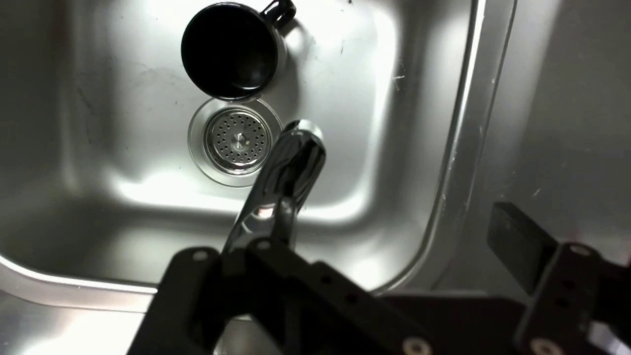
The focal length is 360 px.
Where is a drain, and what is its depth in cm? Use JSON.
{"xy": [237, 129], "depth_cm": 46.6}
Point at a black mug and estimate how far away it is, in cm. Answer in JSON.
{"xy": [233, 43], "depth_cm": 38.2}
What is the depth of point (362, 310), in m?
0.081
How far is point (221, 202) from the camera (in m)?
0.490
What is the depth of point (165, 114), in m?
0.456
